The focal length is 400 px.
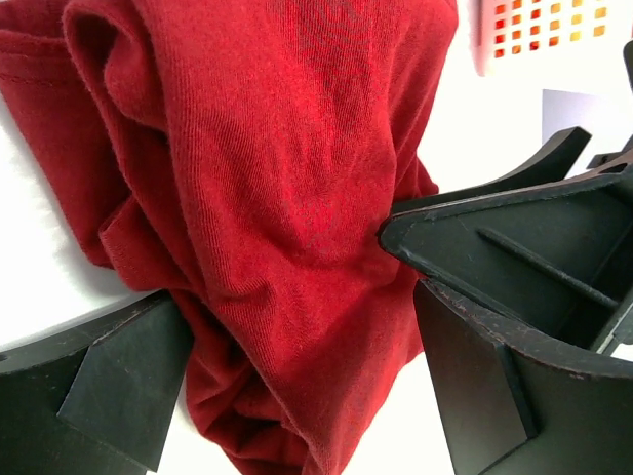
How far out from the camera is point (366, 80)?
116 millimetres

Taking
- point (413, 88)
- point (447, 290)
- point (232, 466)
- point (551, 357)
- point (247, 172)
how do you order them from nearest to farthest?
point (551, 357) → point (247, 172) → point (447, 290) → point (413, 88) → point (232, 466)

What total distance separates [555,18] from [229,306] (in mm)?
304

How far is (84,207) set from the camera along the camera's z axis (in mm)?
105

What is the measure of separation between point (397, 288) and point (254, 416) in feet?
0.241

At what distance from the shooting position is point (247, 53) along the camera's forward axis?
0.091 m

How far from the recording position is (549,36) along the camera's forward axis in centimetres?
28.0

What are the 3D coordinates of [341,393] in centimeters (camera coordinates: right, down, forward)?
(0.8, 5.1, 13.1)

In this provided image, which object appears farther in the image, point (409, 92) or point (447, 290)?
point (409, 92)

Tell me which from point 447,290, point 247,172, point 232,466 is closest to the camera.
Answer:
point 247,172

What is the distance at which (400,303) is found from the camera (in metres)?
0.163

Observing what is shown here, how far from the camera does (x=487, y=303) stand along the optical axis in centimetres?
14.7

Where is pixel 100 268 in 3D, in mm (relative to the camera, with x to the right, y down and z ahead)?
(-67, 10, 123)

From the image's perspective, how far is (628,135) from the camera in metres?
0.506

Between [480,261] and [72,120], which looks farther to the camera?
[480,261]

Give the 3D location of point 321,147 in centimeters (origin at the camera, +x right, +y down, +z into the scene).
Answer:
(0.1, -2.6, 11.4)

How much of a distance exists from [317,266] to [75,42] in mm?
86

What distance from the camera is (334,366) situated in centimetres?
13.4

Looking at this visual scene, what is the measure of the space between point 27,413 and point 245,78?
76mm

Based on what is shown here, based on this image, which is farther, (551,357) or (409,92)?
(409,92)

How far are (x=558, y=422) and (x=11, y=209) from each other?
0.132 m

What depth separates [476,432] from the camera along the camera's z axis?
9.0cm

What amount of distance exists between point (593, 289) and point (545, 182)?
83 mm
